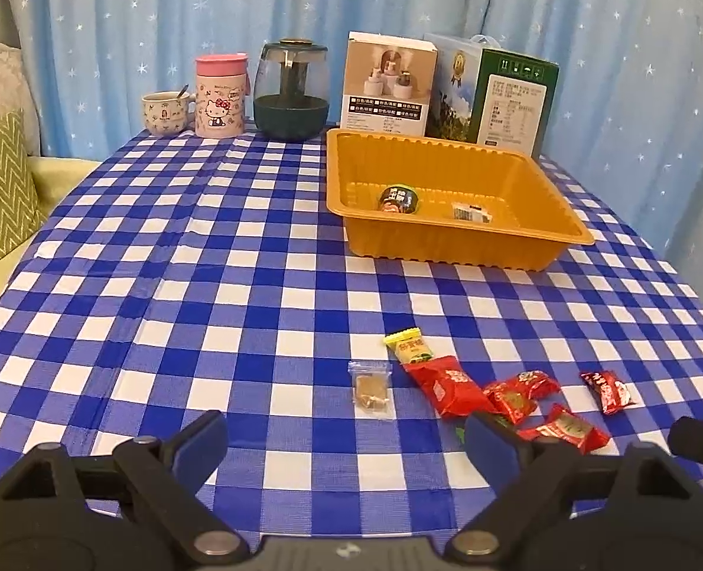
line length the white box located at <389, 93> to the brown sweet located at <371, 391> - 50 centimetres
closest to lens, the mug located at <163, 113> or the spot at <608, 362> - the spot at <608, 362>
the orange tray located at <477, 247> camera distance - 42 centimetres
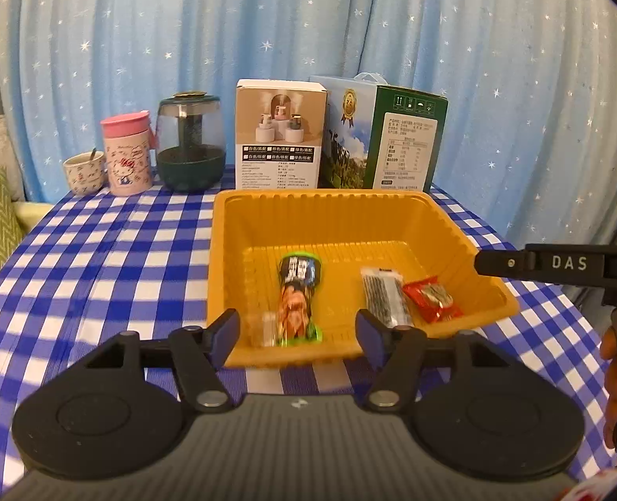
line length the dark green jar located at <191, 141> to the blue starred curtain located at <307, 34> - 33 centimetres
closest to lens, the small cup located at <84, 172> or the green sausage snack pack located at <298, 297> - the green sausage snack pack
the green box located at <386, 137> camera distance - 36 centimetres
